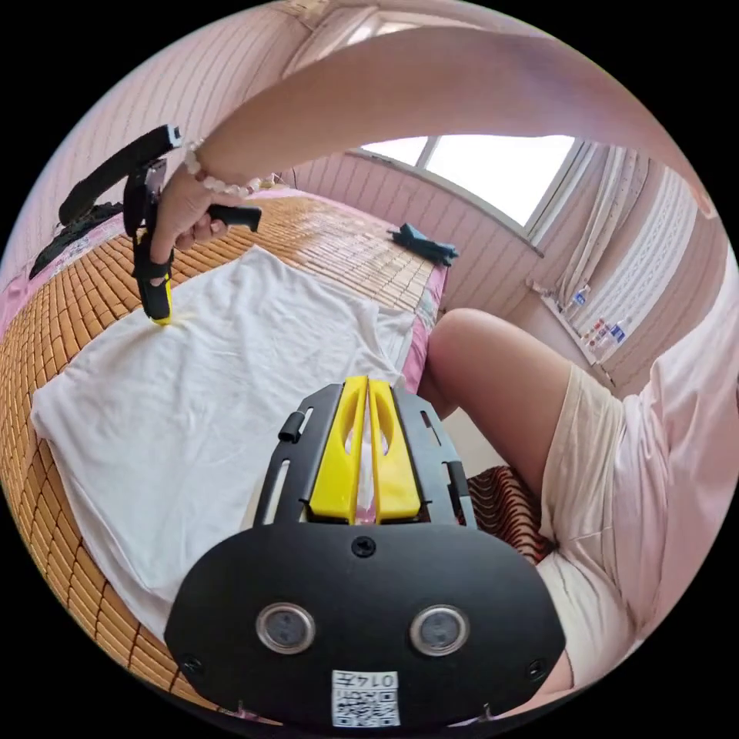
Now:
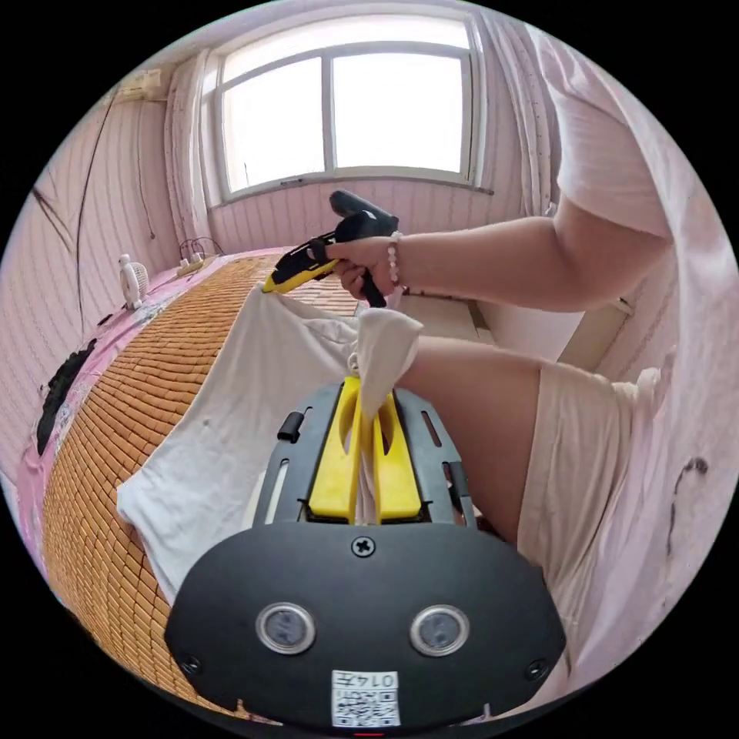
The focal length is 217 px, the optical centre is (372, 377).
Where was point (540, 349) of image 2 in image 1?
hidden
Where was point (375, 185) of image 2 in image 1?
[451, 201]
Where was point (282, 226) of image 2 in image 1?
[354, 191]
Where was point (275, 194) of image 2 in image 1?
[363, 162]
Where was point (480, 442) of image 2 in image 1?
[531, 387]
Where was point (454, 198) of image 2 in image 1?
[509, 245]
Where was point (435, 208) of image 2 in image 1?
[490, 245]
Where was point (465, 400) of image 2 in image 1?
[528, 359]
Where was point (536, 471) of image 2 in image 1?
[561, 416]
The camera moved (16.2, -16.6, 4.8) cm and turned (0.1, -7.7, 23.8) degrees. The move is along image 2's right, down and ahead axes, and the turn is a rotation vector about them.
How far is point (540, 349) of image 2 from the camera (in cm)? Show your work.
Same point in image 1: hidden, so can't triangulate
Depth ~ 93.0 cm
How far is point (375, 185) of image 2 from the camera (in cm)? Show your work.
Same point in image 1: (451, 201)
Lens distortion: too large to triangulate
Depth ~ 122.3 cm
